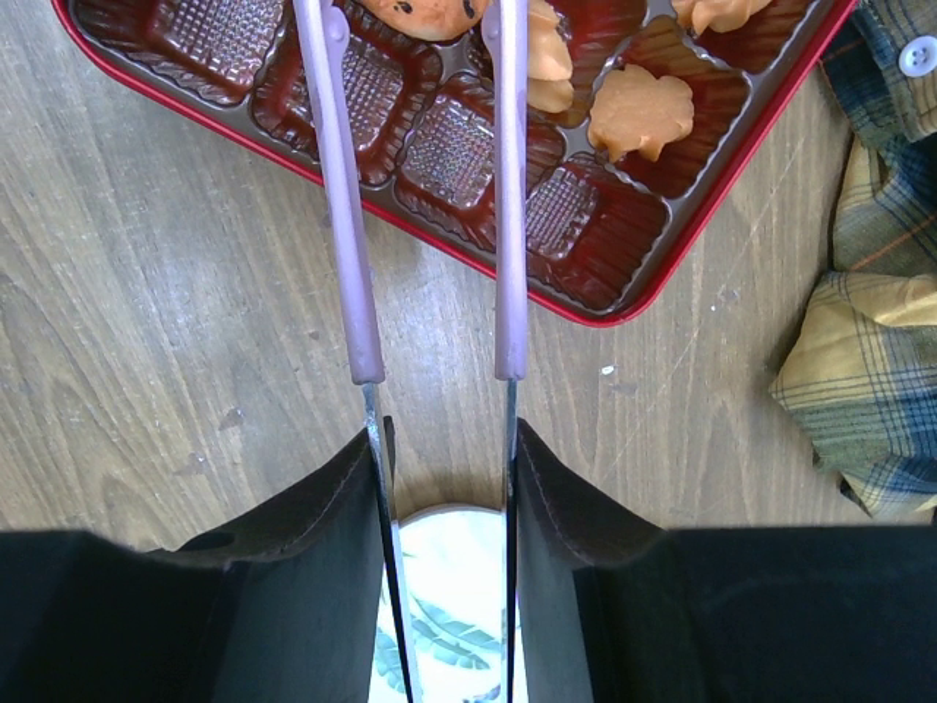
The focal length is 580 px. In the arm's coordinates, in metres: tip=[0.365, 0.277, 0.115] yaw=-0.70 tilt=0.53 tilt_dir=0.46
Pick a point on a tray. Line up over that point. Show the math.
Tray: pixel (612, 227)
Spot straight below the gripper: (402, 317)
Error right in the picture ≈ 0.078 m
Error up in the picture ≈ 0.037 m
Picture right, in the arm's axes = (cos(yaw), sin(yaw)) = (cos(-0.70), sin(-0.70)) = (0.765, -0.644)
Picture up, in the arm's axes = (-sin(yaw), cos(yaw)) = (0.644, 0.765)
Move = error right × picture right + error up × picture up = 0.078 × (0.765, -0.644) + 0.037 × (0.644, 0.765) = (0.083, -0.022) m
Target = tip + move = (0.365, 0.277) + (0.083, -0.022) = (0.448, 0.255) m
Length of the move = √(0.083² + (-0.022)²) = 0.086 m
Lined up to begin with (within 0.02 m)? 0.086 ≥ 0.02, so no
